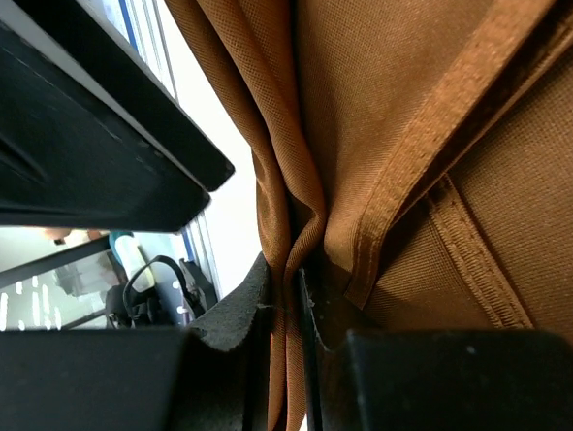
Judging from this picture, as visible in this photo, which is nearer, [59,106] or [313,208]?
[59,106]

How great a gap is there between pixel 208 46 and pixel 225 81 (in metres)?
0.010

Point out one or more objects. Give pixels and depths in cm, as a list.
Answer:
- napkin [409, 121]: 8.6 cm

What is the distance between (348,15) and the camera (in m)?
0.094

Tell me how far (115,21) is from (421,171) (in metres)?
0.287

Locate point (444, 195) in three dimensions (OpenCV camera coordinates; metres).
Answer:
(0.036, -0.005, 0.086)

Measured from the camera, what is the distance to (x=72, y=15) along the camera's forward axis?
0.114 meters

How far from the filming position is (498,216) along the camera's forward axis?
0.076 metres

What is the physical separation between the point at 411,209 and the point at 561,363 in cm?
6.4

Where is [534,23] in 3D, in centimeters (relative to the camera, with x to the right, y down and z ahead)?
(4.2, -3.2, 6.3)

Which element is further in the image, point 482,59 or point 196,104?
point 196,104

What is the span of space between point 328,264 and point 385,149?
48 mm

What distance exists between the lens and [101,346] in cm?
3.5

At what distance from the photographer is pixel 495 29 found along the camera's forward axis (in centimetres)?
6.7

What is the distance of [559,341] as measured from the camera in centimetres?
3.5

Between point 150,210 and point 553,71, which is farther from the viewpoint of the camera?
point 150,210

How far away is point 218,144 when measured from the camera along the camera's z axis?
20.2 centimetres

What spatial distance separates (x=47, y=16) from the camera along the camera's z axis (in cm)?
11.4
